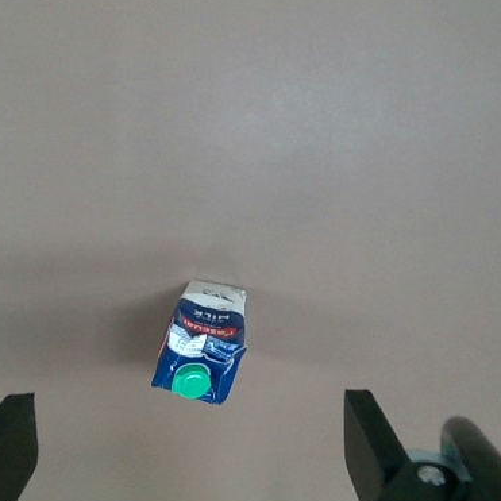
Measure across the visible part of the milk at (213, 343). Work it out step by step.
Actual size ≈ 7.4 cm
Edge pixels: (167, 327), (243, 354)
Size in the image = √((243 − 167)² + (354 − 327)²) = 81 px
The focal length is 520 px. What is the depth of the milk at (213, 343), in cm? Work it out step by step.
Distance from the camera = focal length × actual size ÷ size in the image = 520 × 7.4 ÷ 81 = 47.5 cm
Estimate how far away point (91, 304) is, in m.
0.663
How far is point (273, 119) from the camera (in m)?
0.646
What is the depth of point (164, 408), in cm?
67.3
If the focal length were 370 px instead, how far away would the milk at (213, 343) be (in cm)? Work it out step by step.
Distance from the camera = focal length × actual size ÷ size in the image = 370 × 7.4 ÷ 81 = 33.8 cm
